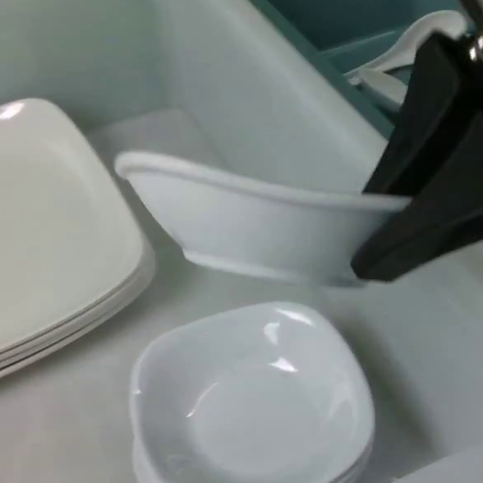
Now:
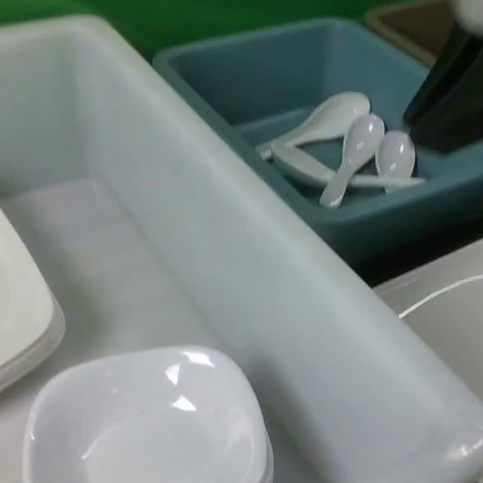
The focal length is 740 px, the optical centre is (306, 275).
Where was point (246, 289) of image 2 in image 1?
hidden
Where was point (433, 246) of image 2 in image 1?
out of view
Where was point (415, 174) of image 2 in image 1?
out of view
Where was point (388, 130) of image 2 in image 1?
out of view
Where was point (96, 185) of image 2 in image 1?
[179, 115]
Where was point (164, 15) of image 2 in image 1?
out of view
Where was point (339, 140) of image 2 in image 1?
hidden
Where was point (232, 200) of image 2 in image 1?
[327, 133]
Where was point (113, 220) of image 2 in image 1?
[198, 152]
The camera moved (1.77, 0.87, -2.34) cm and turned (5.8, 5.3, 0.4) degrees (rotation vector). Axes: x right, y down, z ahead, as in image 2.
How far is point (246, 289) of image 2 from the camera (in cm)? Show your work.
Match in image 1: hidden, so can't triangulate
Depth by eye: about 48.4 cm
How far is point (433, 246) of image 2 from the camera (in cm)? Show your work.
Match in image 1: out of view, so can't triangulate
Depth by eye: about 63.3 cm
